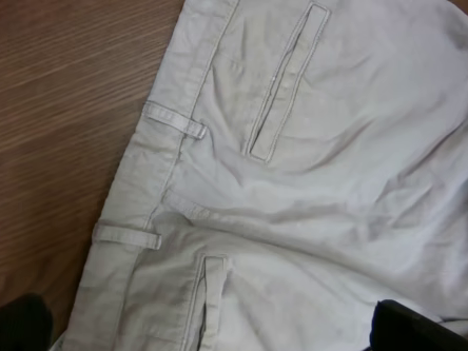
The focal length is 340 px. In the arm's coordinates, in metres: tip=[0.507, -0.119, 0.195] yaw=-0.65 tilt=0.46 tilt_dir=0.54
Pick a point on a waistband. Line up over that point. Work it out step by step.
Waistband: pixel (152, 174)
Spot straight below the gripper: (167, 222)
Error right in the picture ≈ -0.013 m
Error up in the picture ≈ 0.040 m
Picture right, in the arm's axes = (cos(yaw), sin(yaw)) = (cos(-0.65), sin(-0.65)) = (0.796, -0.605)
Picture up, in the arm's axes = (-sin(yaw), cos(yaw)) = (0.605, 0.796)
Move = error right × picture right + error up × picture up = -0.013 × (0.796, -0.605) + 0.040 × (0.605, 0.796) = (0.014, 0.040) m
Target = tip + move = (0.507, -0.119) + (0.014, 0.040) = (0.521, -0.079) m
Distance to move = √(0.014² + 0.040²) = 0.042 m
Lined up already (within 0.02 m)? 0.042 ≥ 0.02, so no
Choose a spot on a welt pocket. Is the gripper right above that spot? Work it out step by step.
Welt pocket: pixel (283, 84)
Spot straight below the gripper: (167, 222)
Error right in the picture ≈ 0.101 m
Error up in the picture ≈ 0.121 m
Picture right, in the arm's axes = (cos(yaw), sin(yaw)) = (cos(-0.65), sin(-0.65)) = (0.796, -0.605)
Picture up, in the arm's axes = (-sin(yaw), cos(yaw)) = (0.605, 0.796)
Move = error right × picture right + error up × picture up = 0.101 × (0.796, -0.605) + 0.121 × (0.605, 0.796) = (0.154, 0.035) m
Target = tip + move = (0.507, -0.119) + (0.154, 0.035) = (0.661, -0.084) m
Distance to move = √(0.154² + 0.035²) = 0.158 m
Lined up (within 0.02 m)? 0.158 ≥ 0.02, so no
